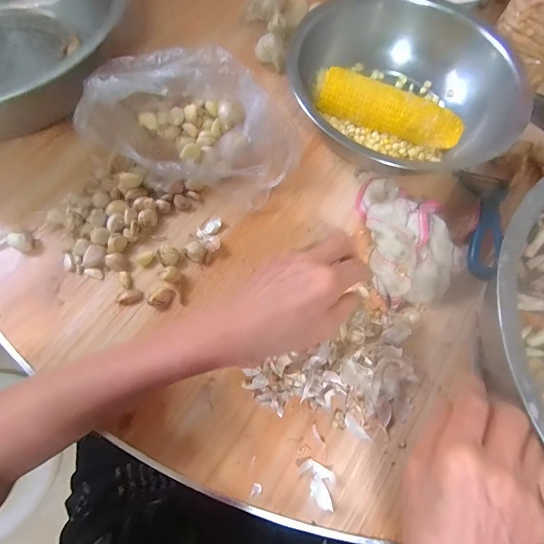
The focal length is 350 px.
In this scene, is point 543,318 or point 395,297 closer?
point 543,318

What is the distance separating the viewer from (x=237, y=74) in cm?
37.5

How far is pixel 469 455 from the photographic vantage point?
0.227m

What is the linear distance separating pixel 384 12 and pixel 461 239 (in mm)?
282

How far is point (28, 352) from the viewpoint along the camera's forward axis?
13.86 inches

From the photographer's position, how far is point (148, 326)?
1.185 feet

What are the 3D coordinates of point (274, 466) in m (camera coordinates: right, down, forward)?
(0.003, 0.183, 0.326)

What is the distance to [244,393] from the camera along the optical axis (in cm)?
34.4

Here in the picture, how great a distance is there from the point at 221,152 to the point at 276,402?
284mm

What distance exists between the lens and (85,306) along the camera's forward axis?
0.371 meters

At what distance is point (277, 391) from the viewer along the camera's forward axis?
342 millimetres

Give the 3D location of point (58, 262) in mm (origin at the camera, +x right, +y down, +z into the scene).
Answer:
(-237, -11, 385)

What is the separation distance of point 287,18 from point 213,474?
1.953ft

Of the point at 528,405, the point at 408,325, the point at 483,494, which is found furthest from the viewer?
the point at 408,325

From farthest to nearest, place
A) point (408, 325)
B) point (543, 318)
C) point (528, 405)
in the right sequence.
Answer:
point (408, 325)
point (543, 318)
point (528, 405)

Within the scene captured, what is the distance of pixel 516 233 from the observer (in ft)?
0.962

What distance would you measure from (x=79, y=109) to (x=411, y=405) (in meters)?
0.473

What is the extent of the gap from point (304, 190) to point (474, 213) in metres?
0.203

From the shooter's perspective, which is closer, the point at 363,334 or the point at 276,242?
the point at 363,334

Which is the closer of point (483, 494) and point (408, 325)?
point (483, 494)

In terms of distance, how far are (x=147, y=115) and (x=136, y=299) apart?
0.234m

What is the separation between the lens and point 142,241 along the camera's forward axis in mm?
392

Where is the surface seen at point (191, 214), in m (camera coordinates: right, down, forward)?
(-0.095, -0.068, 0.408)
